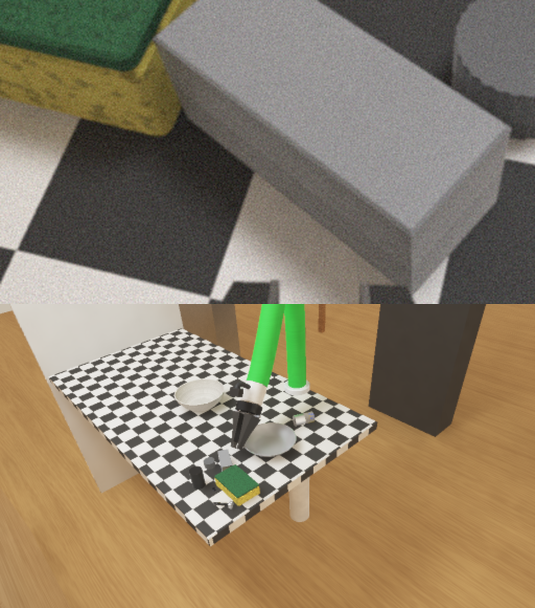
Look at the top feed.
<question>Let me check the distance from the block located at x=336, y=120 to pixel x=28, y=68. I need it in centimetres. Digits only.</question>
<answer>7.8</answer>
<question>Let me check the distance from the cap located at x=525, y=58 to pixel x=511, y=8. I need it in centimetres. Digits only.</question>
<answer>1.4</answer>
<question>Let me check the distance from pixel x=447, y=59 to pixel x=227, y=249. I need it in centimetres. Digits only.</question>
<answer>7.2</answer>
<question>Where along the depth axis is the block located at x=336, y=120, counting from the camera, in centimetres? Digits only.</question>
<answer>15.8</answer>
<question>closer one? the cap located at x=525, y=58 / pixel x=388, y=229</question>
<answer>pixel x=388, y=229</answer>
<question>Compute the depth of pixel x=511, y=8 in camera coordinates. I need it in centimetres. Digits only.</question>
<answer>18.3</answer>
